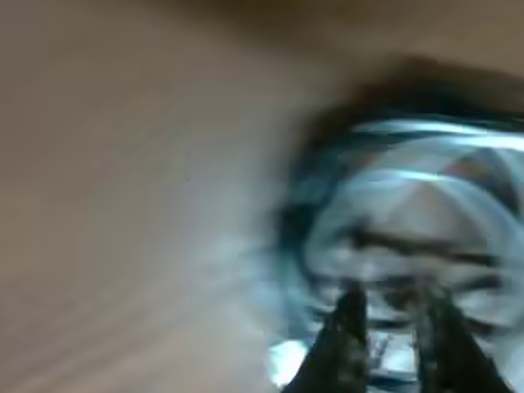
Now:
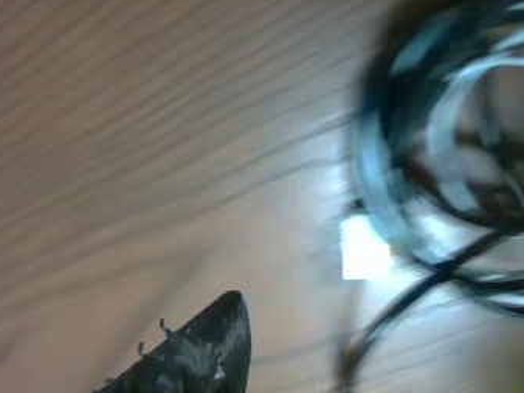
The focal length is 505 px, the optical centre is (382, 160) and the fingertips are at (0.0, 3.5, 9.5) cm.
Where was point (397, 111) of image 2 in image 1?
[309, 235]
